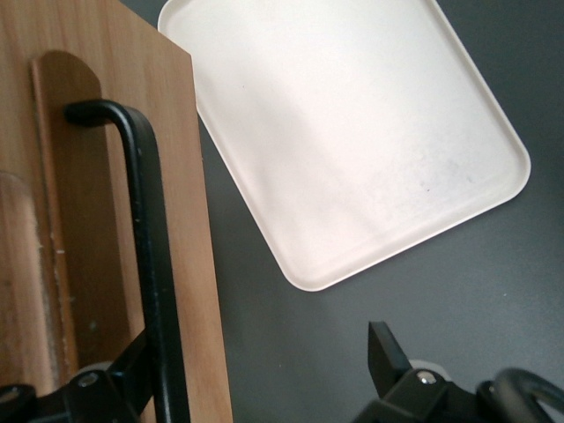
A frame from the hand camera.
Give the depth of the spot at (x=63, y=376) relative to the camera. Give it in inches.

about 4.6 inches

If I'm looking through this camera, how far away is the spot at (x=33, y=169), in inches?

about 4.6 inches

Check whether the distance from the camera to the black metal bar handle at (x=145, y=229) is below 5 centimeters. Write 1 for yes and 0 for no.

0

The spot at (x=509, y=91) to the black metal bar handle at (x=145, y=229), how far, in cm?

about 35.0 centimeters

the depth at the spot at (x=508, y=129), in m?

about 0.320 meters

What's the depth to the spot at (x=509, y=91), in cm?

about 31.9 centimeters

